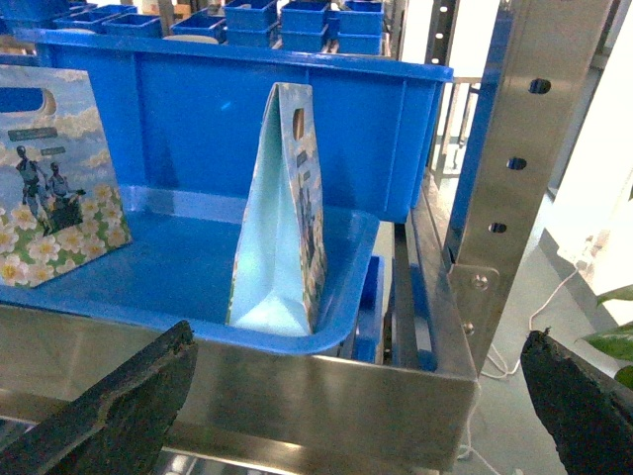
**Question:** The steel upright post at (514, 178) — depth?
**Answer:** The camera is 271 mm from the steel upright post at (514, 178).

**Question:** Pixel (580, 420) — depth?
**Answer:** The camera is 82 mm from pixel (580, 420).

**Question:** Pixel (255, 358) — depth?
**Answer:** The camera is 212 mm from pixel (255, 358).

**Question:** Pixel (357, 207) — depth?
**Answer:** The camera is 445 mm from pixel (357, 207).

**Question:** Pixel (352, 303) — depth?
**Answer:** The camera is 249 mm from pixel (352, 303).

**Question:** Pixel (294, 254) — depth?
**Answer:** The camera is 245 mm from pixel (294, 254).

